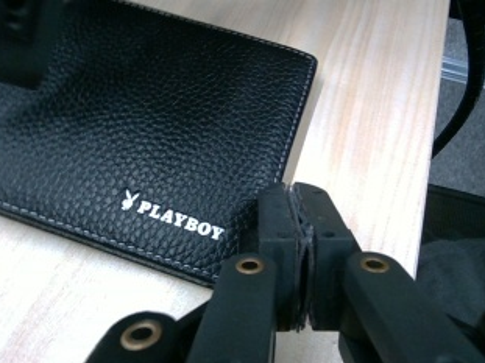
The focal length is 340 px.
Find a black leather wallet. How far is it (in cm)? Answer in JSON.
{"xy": [127, 158], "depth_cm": 11.5}
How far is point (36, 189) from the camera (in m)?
0.107
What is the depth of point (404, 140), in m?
0.139
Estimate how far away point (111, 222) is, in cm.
10.4
